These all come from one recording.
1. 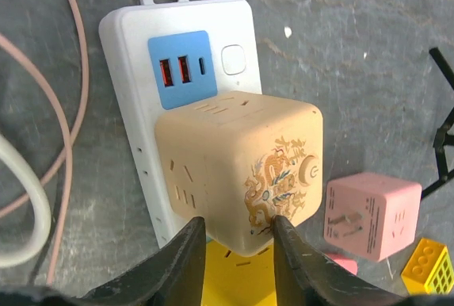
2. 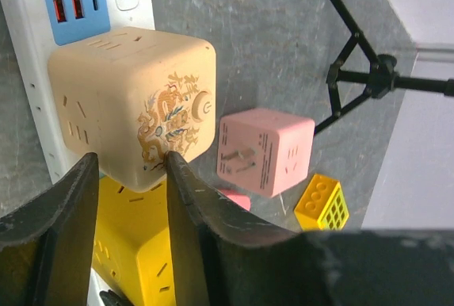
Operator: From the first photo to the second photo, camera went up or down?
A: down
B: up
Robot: A: down
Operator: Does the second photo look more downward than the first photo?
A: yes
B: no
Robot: A: yes
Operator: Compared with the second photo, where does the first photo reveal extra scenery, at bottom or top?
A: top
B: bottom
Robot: A: top
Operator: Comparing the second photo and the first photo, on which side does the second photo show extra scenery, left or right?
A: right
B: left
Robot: A: right
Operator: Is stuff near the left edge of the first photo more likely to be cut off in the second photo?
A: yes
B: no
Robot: A: yes
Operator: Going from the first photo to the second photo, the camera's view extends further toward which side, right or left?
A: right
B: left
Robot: A: right
